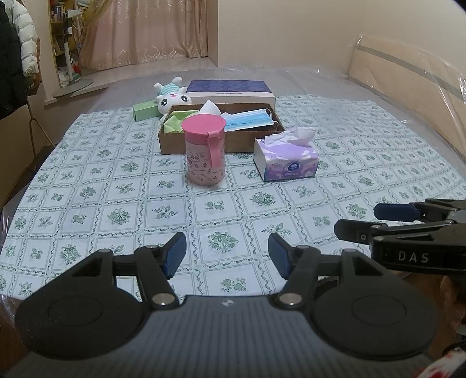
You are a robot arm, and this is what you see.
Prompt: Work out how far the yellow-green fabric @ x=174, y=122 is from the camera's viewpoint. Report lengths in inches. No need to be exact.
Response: ~23 inches

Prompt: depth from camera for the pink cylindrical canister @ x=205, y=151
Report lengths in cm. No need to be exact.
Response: ~43 centimeters

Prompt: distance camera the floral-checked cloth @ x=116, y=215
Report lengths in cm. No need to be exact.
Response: ~41 centimeters

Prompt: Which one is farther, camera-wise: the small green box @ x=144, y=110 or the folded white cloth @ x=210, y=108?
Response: the small green box

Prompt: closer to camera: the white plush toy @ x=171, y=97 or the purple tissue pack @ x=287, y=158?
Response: the purple tissue pack

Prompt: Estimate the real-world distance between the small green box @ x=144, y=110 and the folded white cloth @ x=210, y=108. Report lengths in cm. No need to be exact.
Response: ~30 centimeters

